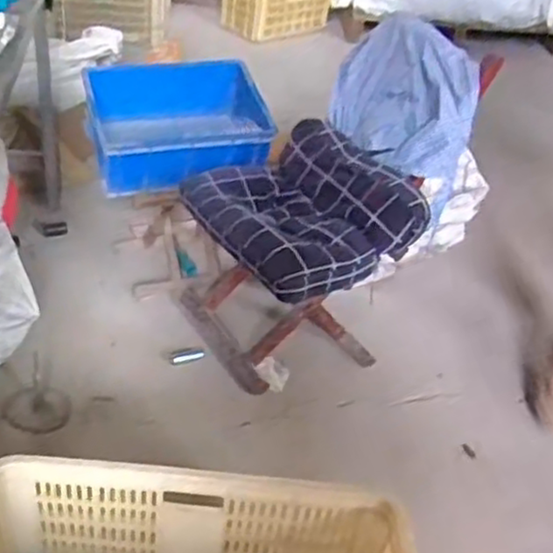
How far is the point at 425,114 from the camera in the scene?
1.40m

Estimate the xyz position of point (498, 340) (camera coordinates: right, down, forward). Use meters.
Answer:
(0.531, 0.169, 1.799)

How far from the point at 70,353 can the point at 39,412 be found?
0.609ft

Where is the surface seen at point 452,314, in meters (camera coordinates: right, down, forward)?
(0.430, 0.107, 1.834)

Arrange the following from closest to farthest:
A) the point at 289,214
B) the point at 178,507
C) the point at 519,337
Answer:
the point at 178,507 < the point at 289,214 < the point at 519,337

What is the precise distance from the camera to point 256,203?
147.2 centimetres

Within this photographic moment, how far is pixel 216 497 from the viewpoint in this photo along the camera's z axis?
34.10 inches

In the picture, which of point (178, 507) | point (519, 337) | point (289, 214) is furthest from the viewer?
point (519, 337)

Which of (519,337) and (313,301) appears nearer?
(313,301)

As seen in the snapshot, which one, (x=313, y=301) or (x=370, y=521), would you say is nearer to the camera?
(x=370, y=521)

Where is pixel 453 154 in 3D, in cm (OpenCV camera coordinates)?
(31.7, -21.1, 141.8)

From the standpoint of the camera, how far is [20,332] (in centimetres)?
142.3

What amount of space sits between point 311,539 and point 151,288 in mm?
912

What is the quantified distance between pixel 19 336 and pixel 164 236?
51.4 cm

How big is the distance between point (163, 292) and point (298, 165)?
429 millimetres

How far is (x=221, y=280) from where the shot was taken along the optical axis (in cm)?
170.2

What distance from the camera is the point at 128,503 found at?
86.9cm

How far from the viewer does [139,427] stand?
1.29 metres

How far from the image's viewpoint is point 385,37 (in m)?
1.51

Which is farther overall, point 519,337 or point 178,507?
point 519,337

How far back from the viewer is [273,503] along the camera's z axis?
877 mm

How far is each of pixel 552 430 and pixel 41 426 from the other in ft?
3.32

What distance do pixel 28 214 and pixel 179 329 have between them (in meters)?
0.64
